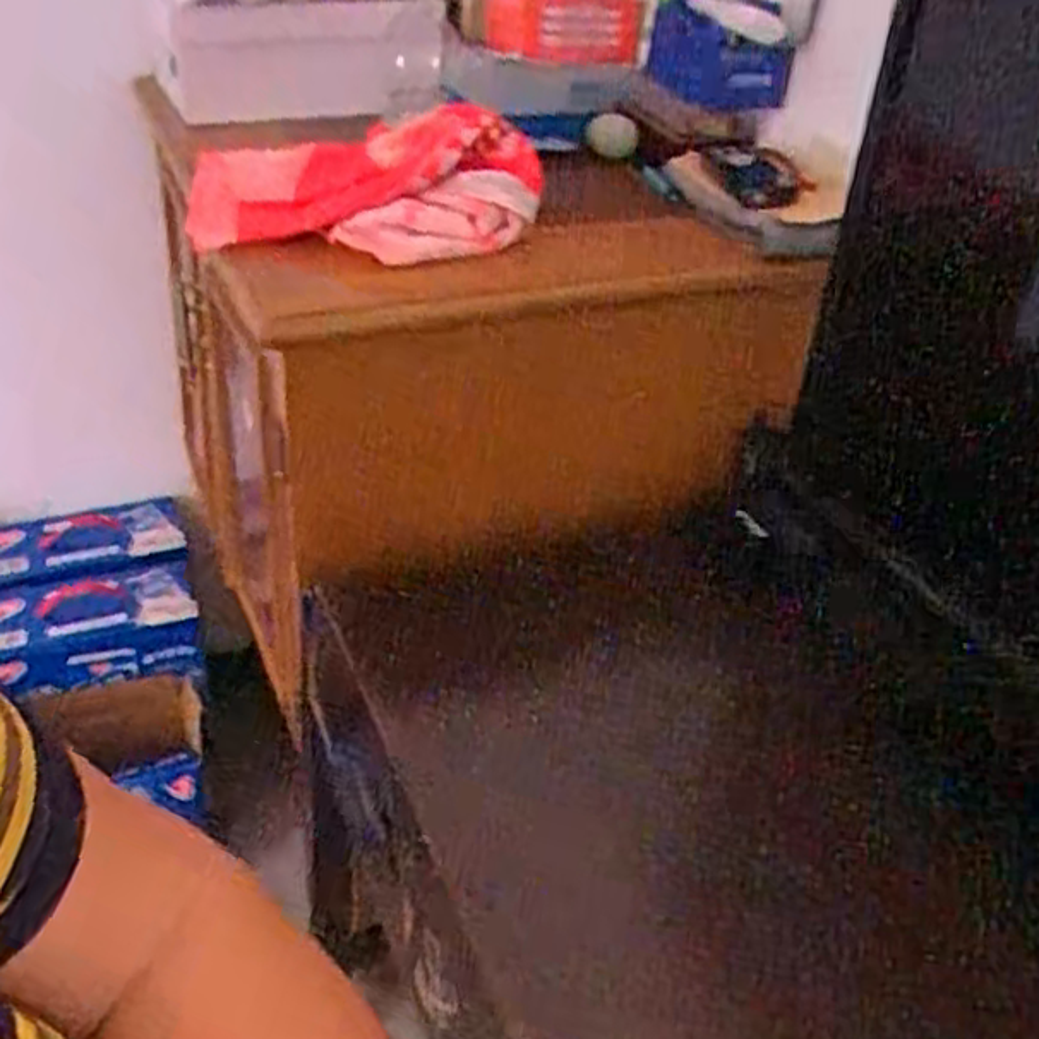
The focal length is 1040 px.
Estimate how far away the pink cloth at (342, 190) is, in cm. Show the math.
Opposite edges: (184, 228), (544, 174)
True span ≈ 28.5 cm
Span in the image = √((544 − 184)² + (228 − 174)²) = 364 px
Depth = focal length × true span ÷ span in the image = 1040 × 28.5 ÷ 364 = 81.4 cm
